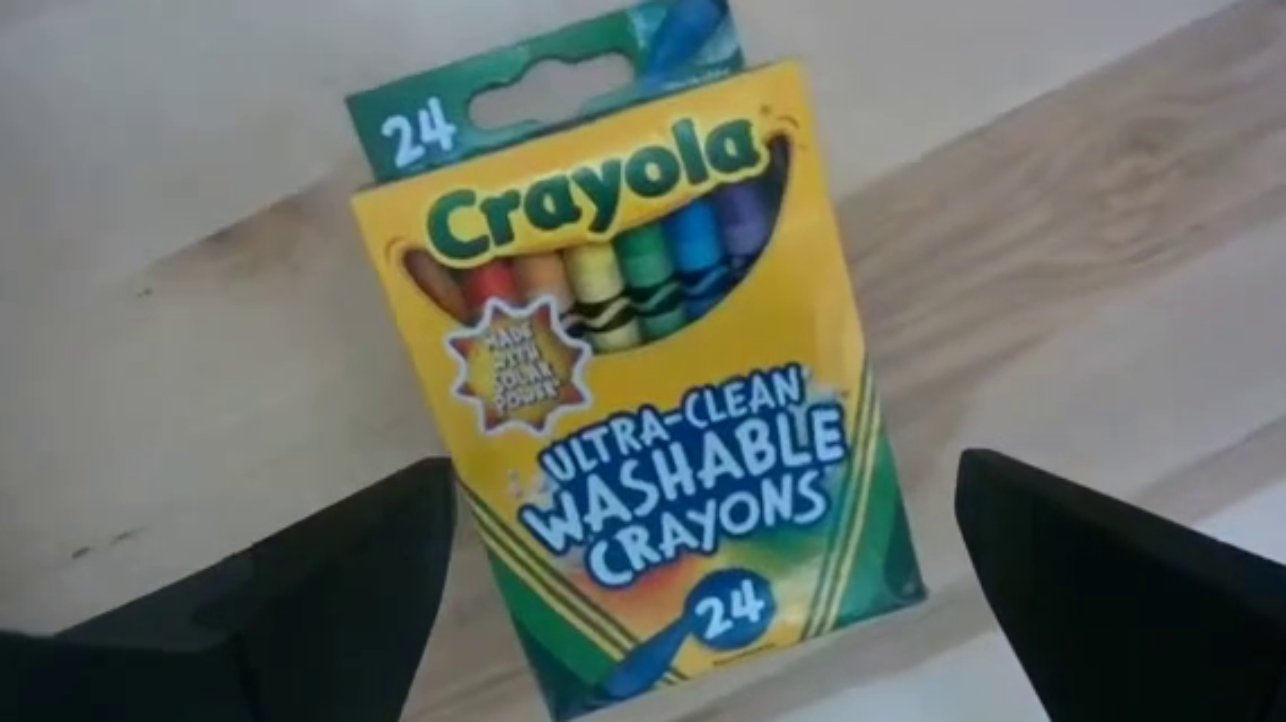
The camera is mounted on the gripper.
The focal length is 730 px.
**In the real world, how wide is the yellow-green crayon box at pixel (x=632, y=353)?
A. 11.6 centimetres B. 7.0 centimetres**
B

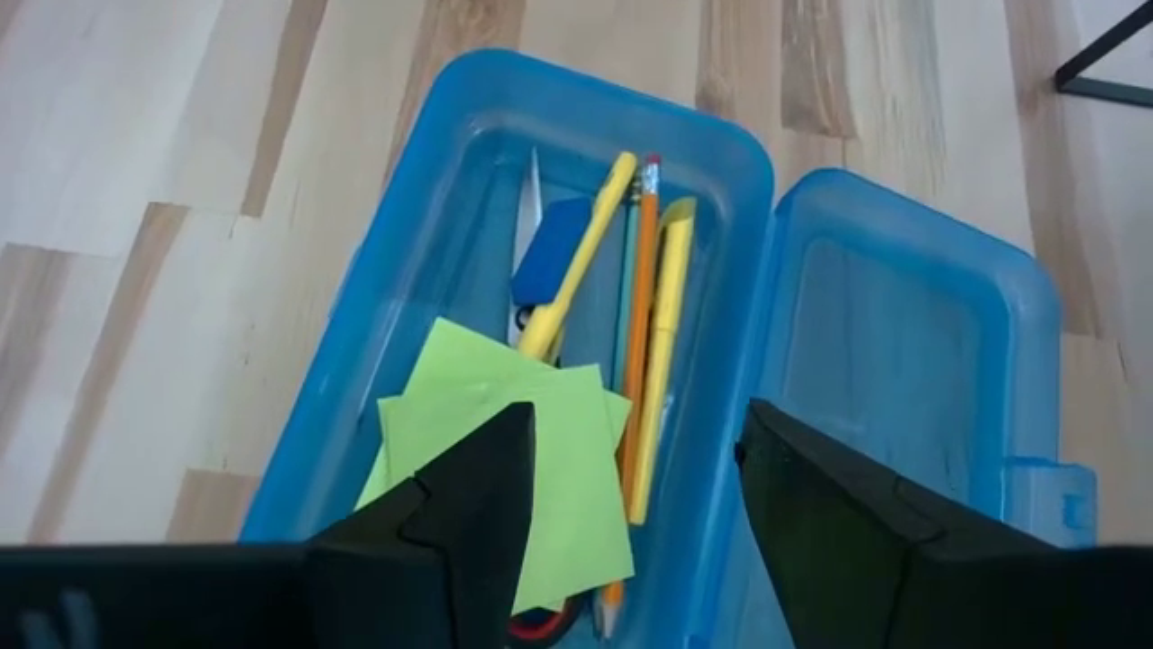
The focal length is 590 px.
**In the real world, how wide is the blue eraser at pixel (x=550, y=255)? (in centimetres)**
1.9 centimetres

